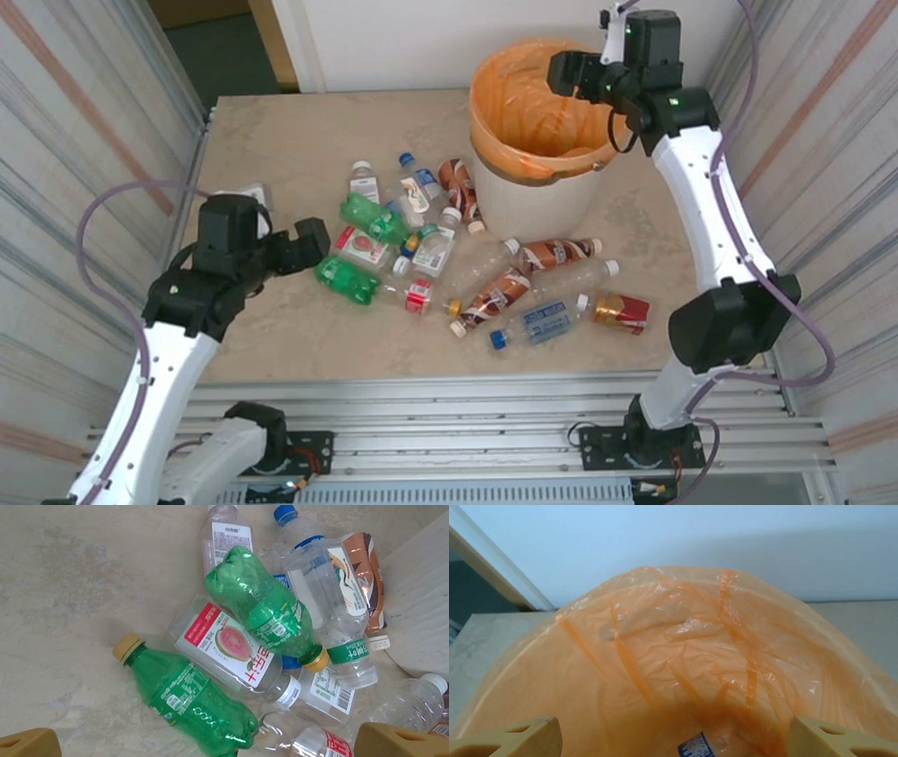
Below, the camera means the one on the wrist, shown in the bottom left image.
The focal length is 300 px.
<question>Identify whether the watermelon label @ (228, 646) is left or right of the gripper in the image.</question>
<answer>Right.</answer>
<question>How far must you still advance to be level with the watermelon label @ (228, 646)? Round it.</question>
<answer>That'd be 20 cm.</answer>
